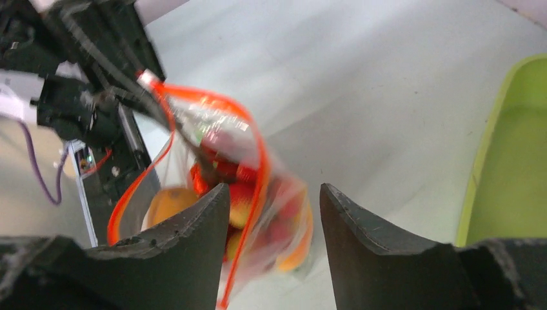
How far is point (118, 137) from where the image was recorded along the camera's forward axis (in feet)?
1.731

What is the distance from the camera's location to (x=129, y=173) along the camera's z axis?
0.496 meters

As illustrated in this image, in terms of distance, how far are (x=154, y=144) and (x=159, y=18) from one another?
0.348 m

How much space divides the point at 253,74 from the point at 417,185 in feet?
1.155

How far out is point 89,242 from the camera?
461 millimetres

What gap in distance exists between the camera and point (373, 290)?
0.067 m

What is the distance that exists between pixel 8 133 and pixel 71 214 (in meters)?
0.291

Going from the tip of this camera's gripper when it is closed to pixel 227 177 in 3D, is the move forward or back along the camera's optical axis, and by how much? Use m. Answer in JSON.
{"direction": "forward", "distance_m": 0.099}

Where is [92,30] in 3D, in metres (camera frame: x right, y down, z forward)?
(-0.152, -0.104, 0.227)

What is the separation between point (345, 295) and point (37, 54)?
388 mm

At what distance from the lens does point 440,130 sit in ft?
1.420

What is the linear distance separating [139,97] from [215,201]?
7.55 inches

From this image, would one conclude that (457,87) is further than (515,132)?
Yes

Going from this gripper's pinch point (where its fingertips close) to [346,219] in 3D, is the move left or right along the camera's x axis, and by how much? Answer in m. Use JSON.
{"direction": "right", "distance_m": 0.024}

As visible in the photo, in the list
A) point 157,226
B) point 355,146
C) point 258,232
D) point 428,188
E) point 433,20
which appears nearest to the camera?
point 157,226

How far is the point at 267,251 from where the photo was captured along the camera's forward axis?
245 millimetres

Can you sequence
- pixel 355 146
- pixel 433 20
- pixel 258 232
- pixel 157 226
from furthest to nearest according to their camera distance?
1. pixel 433 20
2. pixel 355 146
3. pixel 258 232
4. pixel 157 226

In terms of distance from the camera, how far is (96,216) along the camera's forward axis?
1.562 ft

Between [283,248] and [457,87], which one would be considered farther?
[457,87]

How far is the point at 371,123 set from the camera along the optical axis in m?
0.459

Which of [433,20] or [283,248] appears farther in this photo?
[433,20]

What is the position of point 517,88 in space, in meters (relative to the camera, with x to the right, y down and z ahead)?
(0.349, -0.097, 0.396)

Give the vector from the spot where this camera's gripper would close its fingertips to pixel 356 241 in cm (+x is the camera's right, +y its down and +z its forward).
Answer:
(2.4, 0.8, -6.9)

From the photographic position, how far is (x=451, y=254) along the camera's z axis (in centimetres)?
4.2

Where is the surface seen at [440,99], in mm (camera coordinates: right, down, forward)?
(272, -94, 453)

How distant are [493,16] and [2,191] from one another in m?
0.986

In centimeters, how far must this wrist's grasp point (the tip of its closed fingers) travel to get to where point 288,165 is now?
30.6
